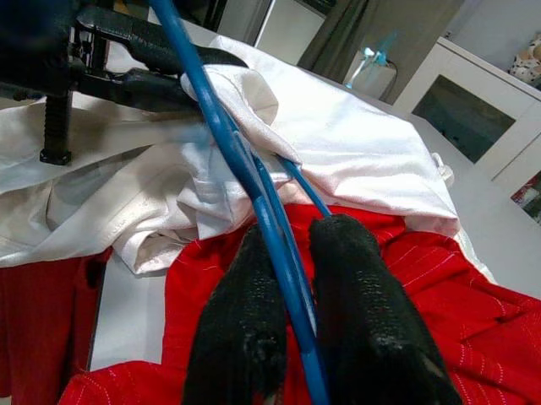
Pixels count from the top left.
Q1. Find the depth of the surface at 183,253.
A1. The camera is 210 millimeters from the surface at 183,253.

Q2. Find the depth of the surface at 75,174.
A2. The camera is 206 millimeters from the surface at 75,174.

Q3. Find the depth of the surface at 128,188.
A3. The camera is 200 millimeters from the surface at 128,188.

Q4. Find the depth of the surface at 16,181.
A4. The camera is 177 millimeters from the surface at 16,181.

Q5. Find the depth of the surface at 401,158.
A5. The camera is 247 millimeters from the surface at 401,158.

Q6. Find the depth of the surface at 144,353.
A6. The camera is 186 millimeters from the surface at 144,353.

